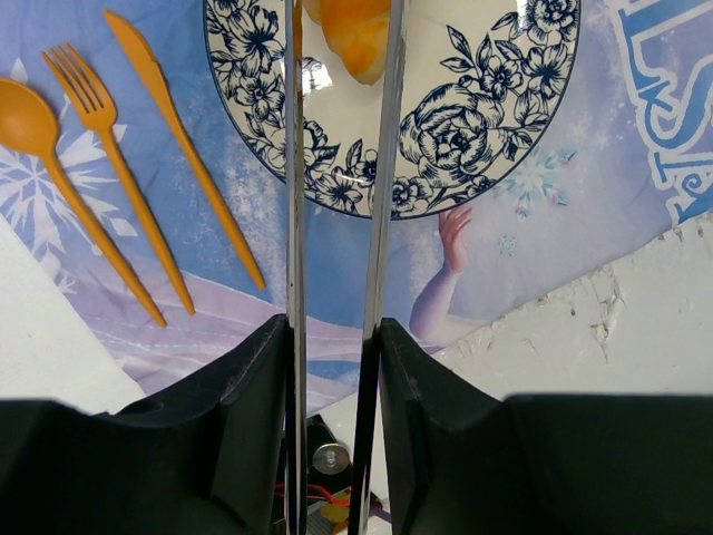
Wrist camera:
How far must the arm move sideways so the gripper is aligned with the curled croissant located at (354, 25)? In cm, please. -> Right: 0.6 cm.
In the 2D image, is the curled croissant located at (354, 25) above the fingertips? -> Yes.
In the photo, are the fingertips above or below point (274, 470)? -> Above.
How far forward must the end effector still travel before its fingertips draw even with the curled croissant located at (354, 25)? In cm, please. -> 16.2 cm.
